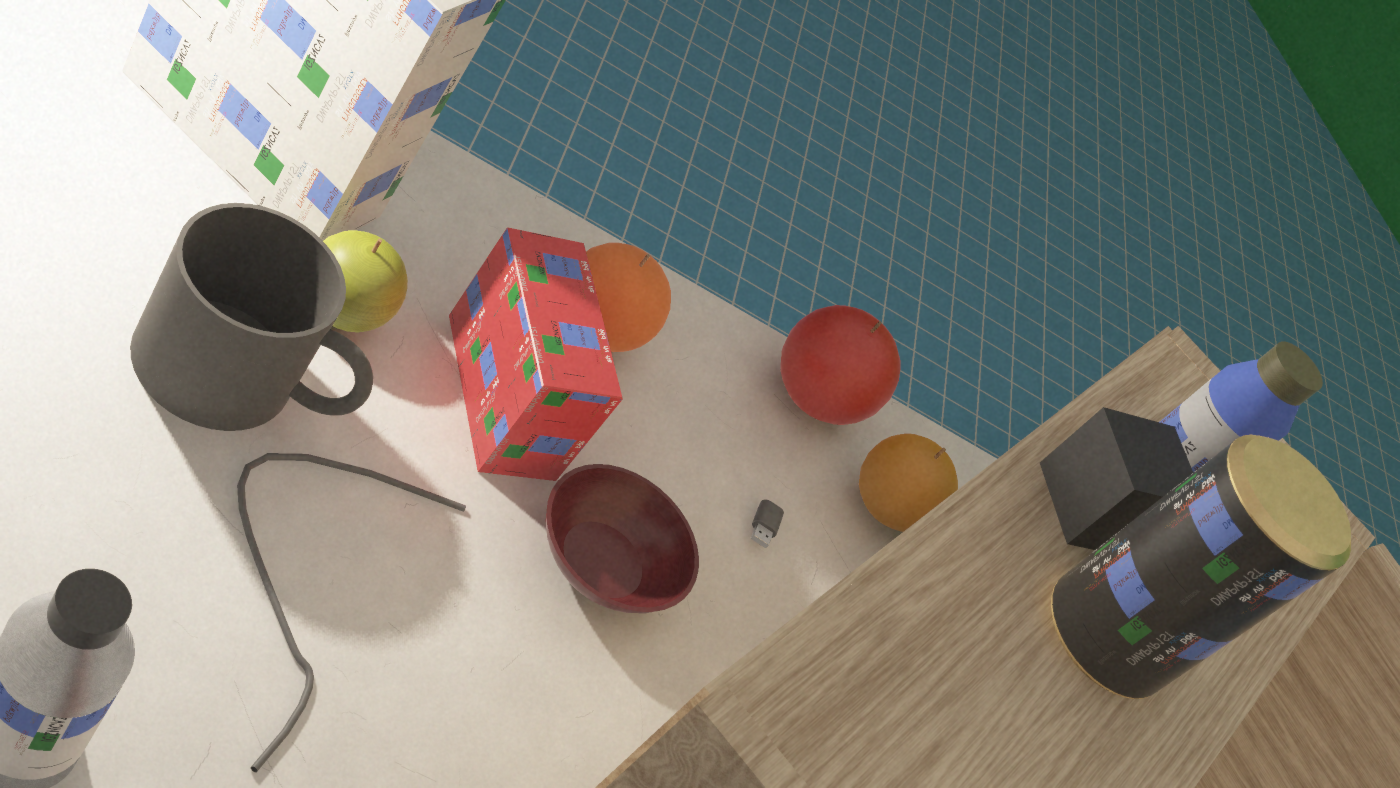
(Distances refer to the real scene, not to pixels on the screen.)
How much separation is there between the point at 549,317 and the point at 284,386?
6.18 inches

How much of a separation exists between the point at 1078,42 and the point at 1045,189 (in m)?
0.598

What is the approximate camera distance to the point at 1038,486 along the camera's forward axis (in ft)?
2.622

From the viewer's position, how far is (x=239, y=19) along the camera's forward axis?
94.7 centimetres

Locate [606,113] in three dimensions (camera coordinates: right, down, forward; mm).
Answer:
(-134, -401, 2341)

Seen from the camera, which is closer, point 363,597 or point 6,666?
point 6,666

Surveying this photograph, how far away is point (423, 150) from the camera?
1.117 metres

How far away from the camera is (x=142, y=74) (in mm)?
1006

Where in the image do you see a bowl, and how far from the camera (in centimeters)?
(621,539), 99.1 centimeters

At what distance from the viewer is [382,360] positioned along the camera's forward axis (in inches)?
38.70

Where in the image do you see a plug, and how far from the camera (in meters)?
[766, 522], 1.058 meters

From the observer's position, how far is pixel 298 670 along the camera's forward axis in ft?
2.716

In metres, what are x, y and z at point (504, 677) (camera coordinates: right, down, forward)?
(-0.106, 0.154, 0.891)

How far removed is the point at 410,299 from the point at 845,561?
33.3cm

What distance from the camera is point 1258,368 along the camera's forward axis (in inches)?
31.85

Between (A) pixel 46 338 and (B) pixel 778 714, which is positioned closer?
(B) pixel 778 714

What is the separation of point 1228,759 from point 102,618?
26.97 inches

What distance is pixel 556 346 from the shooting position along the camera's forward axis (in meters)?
0.937

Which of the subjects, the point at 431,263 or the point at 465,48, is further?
the point at 431,263
